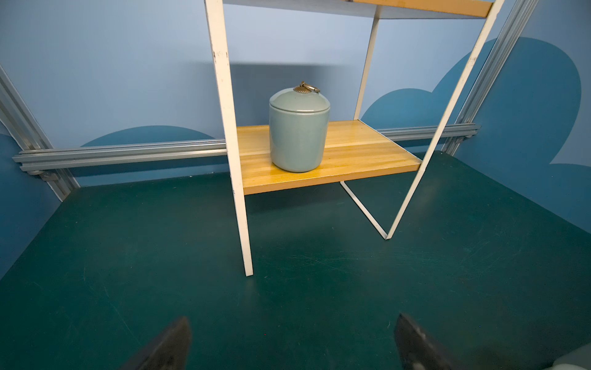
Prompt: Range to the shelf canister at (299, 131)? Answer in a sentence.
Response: Looking through the camera, the shelf canister at (299, 131) is about 23.2cm away.

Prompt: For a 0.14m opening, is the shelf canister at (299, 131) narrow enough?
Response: Yes.

